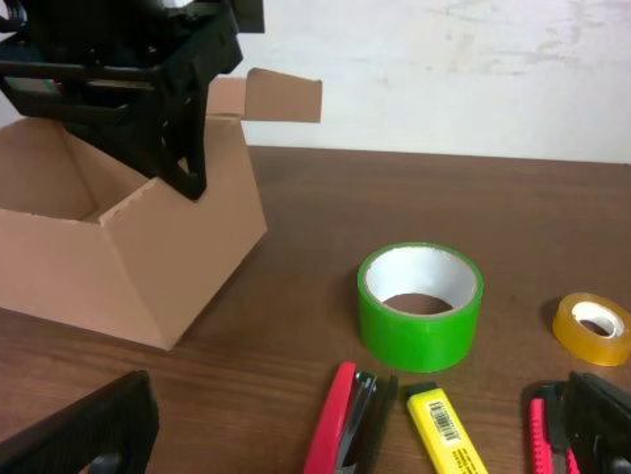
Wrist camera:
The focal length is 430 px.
> Robot, is the yellow tape roll at pixel x=586, y=311 under 15 cm from your finger tips?
No
> how far ahead along the gripper direction is the green-edged tape roll at pixel x=421, y=342
15.4 cm.
> Before approaching the yellow pen, how far must I move horizontally and vertically to be lined up?
Move 4.9 cm right and 13.3 cm down.
> Distance the end effector must still advance to draw even with the yellow pen?
About 9.0 cm, forward only.
